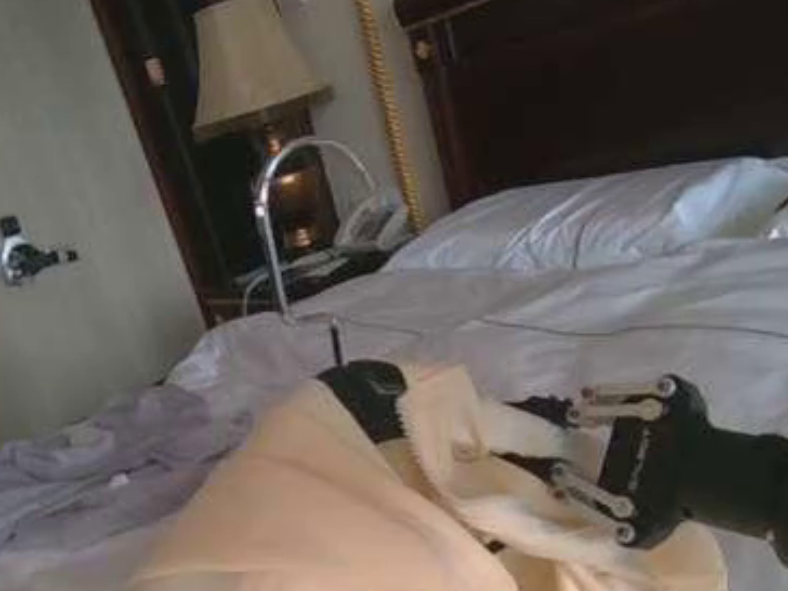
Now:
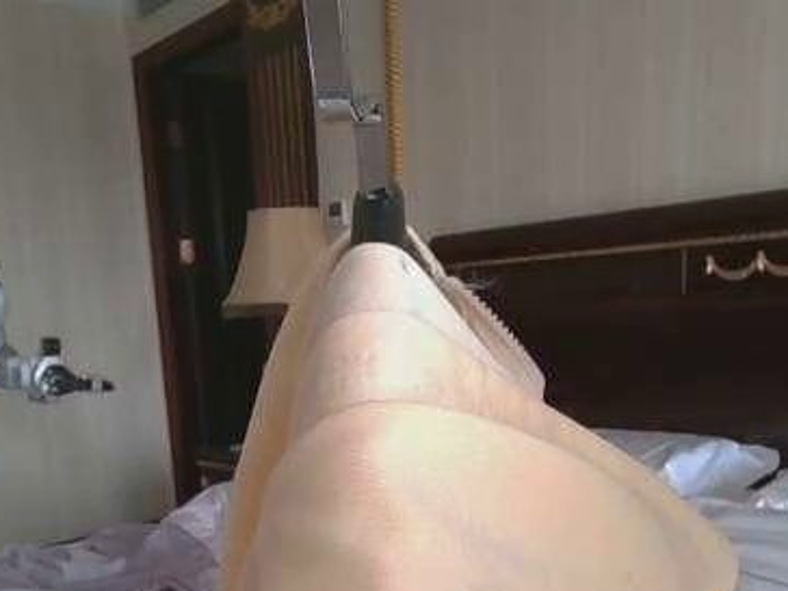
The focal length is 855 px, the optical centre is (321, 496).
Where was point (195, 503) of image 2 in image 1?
[197, 352]
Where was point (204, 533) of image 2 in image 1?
[204, 384]
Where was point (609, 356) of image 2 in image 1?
[608, 88]
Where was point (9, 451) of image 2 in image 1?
[35, 328]
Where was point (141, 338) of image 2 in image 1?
[134, 179]
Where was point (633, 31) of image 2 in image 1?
out of view
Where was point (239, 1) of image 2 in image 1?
out of view
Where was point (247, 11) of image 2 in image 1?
out of view
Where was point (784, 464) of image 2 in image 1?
out of view
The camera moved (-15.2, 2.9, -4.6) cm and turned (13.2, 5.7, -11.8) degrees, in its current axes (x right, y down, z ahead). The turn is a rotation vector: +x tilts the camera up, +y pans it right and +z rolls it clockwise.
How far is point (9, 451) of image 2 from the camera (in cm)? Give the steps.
In image 1: (35, 328)
Lens distortion: small
With the camera's turn undone = (35, 328) rotated by (-13.2, -5.7, 11.8) degrees = (-33, 459)
Disparity in x = -33 - 9 = -42 px
Pixels from centre = -33 - 321 = -354 px
Depth = (focal length * move right - pixels from centre * move ahead) / disparity = (855 * (-15.2) - (-354) * (-4.6)) / (-42) = (-12996 - 1628.4) / (-42) = -14624.4 / (-42) = 348.2 cm
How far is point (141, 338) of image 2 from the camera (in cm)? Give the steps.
In image 1: (134, 179)
Lens distortion: small
With the camera's turn undone = (134, 179) rotated by (-13.2, -5.7, 11.8) degrees = (104, 345)
Disparity in x = 104 - 141 = -37 px
Pixels from centre = 104 - 321 = -217 px
Depth = (focal length * move right - pixels from centre * move ahead) / disparity = (855 * (-15.2) - (-217) * (-4.6)) / (-37) = (-12996 - 998.2) / (-37) = -13994.2 / (-37) = 378.2 cm
